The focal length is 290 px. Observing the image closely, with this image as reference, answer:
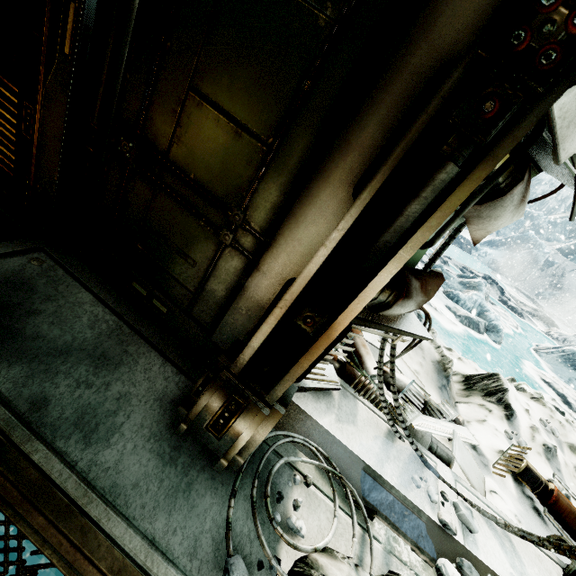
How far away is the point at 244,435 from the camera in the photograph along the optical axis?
4.82ft

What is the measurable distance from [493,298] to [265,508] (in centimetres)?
2280

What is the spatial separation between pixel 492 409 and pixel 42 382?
5453 mm

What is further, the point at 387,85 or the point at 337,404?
the point at 337,404

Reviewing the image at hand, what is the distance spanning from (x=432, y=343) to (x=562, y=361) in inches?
506

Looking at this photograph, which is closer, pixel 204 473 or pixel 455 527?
pixel 204 473

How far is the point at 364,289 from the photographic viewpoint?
3.82 ft

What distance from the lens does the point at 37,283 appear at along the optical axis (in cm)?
177

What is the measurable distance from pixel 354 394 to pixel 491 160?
2.18 metres

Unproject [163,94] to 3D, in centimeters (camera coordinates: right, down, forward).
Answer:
(-62, -97, 144)

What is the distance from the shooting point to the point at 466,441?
2.87 m

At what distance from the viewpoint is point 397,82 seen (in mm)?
1060

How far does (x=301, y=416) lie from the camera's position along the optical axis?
2.10 metres

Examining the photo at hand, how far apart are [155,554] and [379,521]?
4.43ft

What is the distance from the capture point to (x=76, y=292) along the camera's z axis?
1865 mm

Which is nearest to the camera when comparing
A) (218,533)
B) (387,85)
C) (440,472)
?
(387,85)

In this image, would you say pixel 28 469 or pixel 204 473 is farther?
pixel 204 473

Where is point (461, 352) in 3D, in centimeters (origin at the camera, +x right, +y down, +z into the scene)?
(549, 204, 913)

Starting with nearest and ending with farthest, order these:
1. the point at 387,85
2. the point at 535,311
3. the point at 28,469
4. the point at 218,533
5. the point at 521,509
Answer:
the point at 387,85 < the point at 28,469 < the point at 218,533 < the point at 521,509 < the point at 535,311

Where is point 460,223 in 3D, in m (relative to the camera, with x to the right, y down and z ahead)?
(1.05, -0.39, 1.75)

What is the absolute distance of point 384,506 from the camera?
1924 mm

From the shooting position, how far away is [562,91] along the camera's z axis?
0.79 metres

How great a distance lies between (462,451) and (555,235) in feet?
210
